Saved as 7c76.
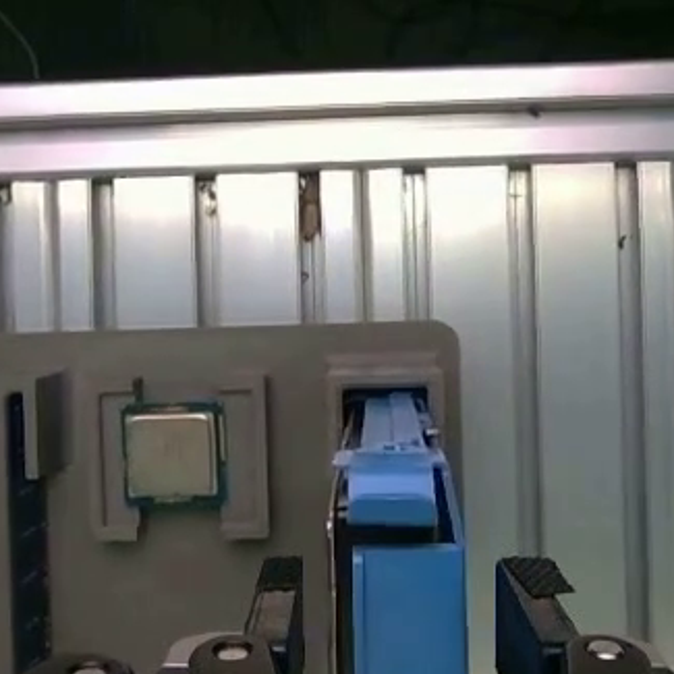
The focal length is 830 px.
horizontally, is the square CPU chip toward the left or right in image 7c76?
Left.
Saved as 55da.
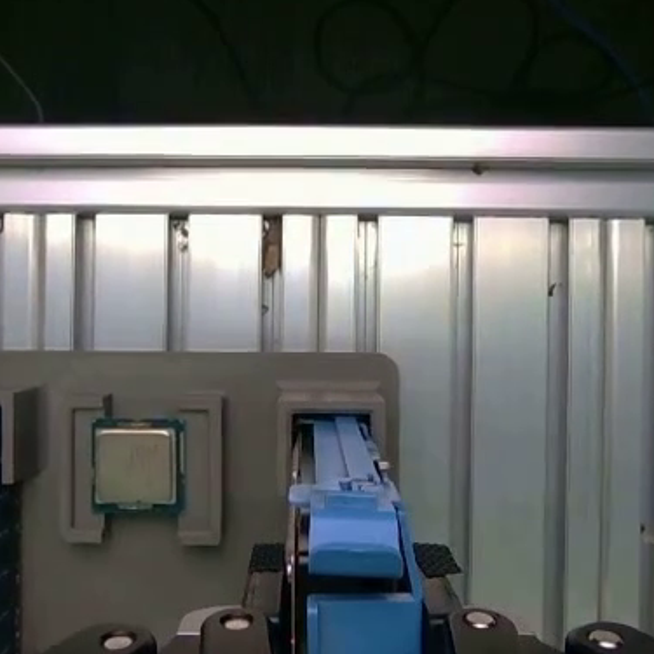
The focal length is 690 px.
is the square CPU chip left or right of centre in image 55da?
Left.
